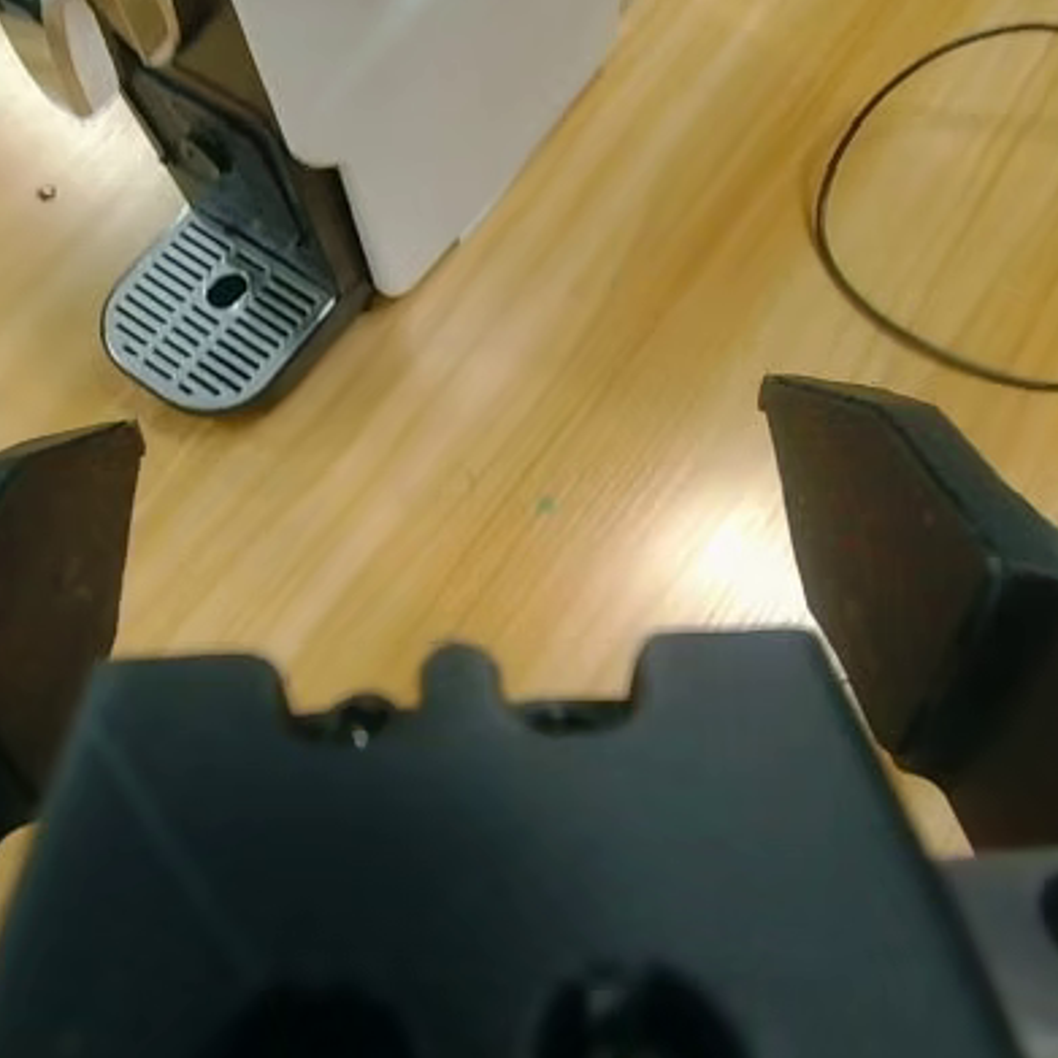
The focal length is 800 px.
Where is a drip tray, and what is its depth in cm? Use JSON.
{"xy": [212, 317], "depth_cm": 33.0}
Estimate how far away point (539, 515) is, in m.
0.321
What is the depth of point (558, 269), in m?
0.355
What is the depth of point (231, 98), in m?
0.235
